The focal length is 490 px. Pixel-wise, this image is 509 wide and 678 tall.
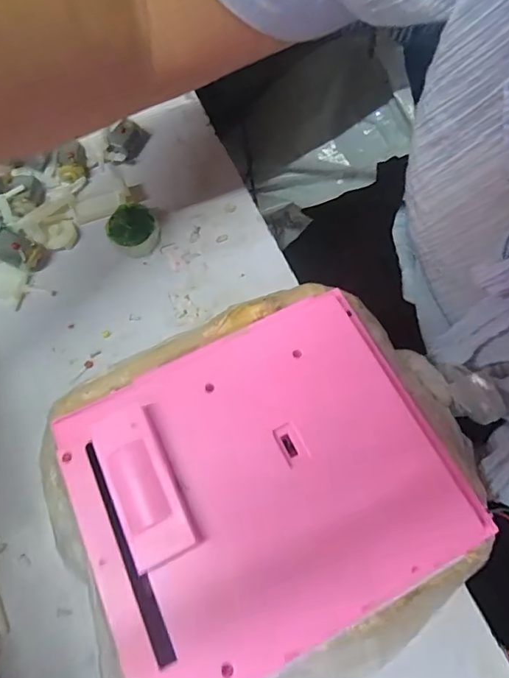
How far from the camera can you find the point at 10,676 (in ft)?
0.792

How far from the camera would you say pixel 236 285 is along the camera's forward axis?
1.035 ft

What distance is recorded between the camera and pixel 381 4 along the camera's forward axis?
0.171 metres

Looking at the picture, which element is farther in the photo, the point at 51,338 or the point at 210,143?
the point at 210,143

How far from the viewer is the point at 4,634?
9.71 inches

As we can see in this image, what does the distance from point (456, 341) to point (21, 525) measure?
24.9cm

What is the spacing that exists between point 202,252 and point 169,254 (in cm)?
2.2

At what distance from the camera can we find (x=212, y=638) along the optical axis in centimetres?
20.1

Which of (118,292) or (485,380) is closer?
(485,380)

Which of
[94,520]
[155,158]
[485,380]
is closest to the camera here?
[94,520]

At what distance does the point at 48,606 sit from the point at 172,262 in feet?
0.643

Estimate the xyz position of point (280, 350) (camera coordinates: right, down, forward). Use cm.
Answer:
(1.2, 0.4, 24.1)

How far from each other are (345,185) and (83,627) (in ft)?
2.611

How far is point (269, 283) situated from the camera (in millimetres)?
319

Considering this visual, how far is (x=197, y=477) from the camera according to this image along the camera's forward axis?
22.0cm

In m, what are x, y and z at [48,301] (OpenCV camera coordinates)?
(-0.130, -0.024, 0.303)

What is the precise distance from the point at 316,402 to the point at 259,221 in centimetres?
14.6

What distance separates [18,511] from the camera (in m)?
0.262

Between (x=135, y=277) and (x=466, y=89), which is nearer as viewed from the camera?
(x=466, y=89)

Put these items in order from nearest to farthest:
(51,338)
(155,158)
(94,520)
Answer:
(94,520) → (51,338) → (155,158)

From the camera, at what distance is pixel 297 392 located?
0.236m

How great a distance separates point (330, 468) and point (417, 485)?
0.120ft

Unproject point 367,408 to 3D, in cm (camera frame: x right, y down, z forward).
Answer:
(5.1, 3.0, 23.7)
